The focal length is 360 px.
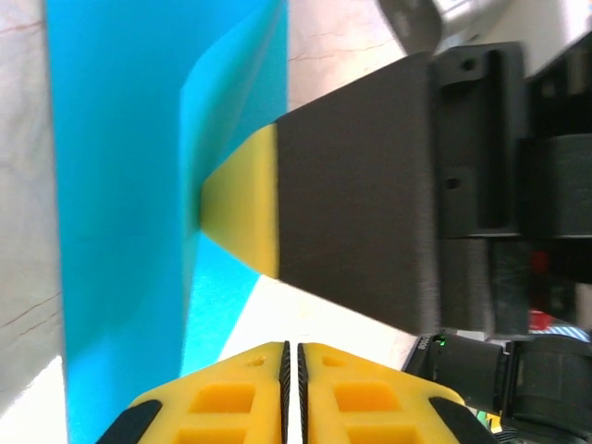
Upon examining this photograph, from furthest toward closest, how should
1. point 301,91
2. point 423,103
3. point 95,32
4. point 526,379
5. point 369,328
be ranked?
1. point 526,379
2. point 369,328
3. point 301,91
4. point 95,32
5. point 423,103

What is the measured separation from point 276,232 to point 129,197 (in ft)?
0.17

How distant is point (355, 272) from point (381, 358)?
0.23 metres

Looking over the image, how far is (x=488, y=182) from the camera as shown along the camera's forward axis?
0.08 m

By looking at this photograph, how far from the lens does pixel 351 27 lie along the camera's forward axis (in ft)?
0.68

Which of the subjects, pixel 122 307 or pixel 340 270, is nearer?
pixel 340 270

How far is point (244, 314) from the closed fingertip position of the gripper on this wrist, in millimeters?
62

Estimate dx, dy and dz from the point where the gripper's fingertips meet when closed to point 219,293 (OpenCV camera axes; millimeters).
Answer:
(-28, -8, 46)

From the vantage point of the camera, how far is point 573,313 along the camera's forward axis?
7.0 cm

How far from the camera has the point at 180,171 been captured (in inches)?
4.76

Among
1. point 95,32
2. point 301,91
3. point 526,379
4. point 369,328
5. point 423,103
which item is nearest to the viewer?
point 423,103

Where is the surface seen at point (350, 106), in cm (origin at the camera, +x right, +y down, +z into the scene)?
(1.3, -2.5, 7.7)

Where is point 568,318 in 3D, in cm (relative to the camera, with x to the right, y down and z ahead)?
(5.4, 1.9, 7.0)

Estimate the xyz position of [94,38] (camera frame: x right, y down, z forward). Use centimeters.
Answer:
(-5.2, -4.9, 9.6)

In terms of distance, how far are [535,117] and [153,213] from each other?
0.344 ft

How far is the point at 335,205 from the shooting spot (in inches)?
3.06

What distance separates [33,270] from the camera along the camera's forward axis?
89 millimetres

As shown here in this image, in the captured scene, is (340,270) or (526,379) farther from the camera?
(526,379)

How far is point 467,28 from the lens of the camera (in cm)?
11.3

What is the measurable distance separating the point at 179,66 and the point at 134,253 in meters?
0.06

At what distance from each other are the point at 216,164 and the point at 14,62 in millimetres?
64

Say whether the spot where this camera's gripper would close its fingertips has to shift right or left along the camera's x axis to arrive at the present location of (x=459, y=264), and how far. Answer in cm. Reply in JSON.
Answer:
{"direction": "right", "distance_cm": 3.5}

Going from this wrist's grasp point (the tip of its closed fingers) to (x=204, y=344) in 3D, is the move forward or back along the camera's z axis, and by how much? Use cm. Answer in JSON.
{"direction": "forward", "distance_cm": 4.2}

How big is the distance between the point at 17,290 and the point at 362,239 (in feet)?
0.27

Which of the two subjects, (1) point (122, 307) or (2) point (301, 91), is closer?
(1) point (122, 307)

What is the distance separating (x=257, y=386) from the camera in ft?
0.22

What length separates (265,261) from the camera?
0.08 metres
